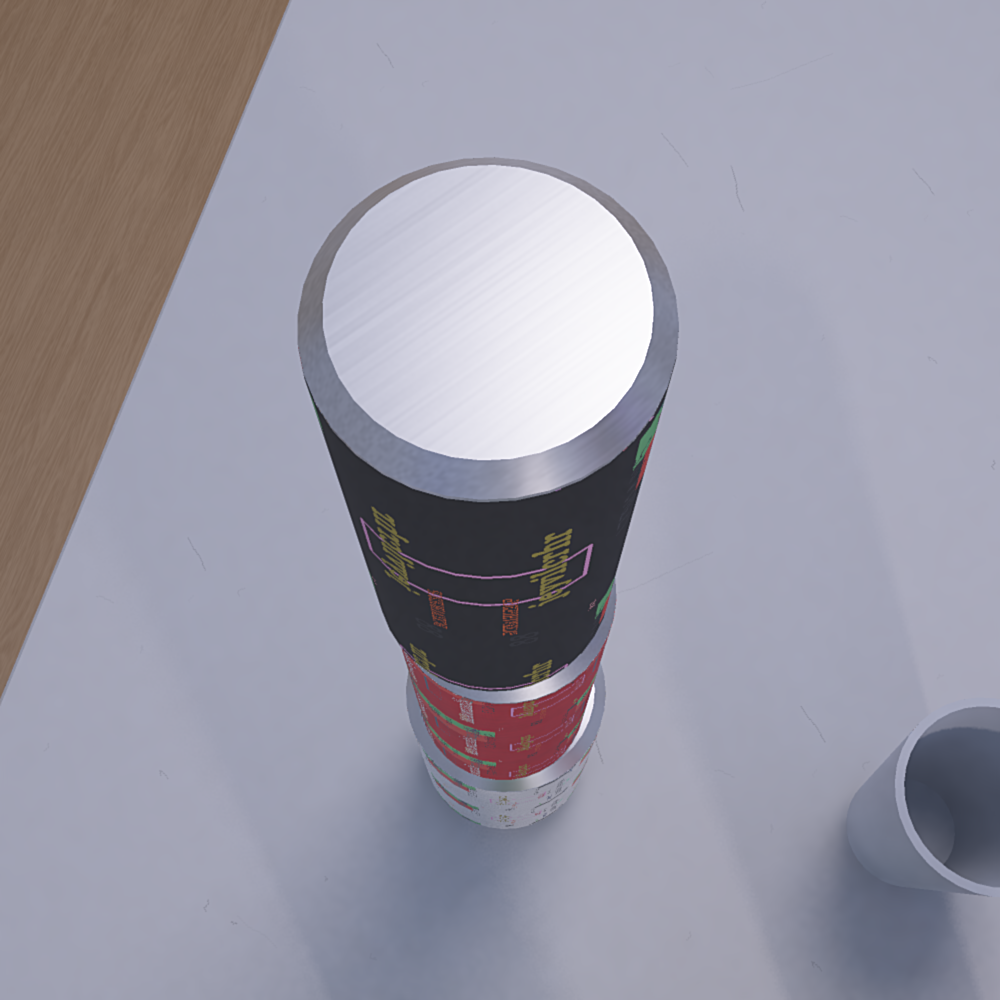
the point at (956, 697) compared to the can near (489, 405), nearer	The can near (489, 405)
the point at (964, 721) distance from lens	46.4 centimeters
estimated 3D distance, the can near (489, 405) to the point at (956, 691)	43.7 centimeters
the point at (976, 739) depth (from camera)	47.9 centimeters
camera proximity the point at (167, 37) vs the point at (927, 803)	The point at (927, 803)
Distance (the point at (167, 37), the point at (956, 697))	135.2 centimeters
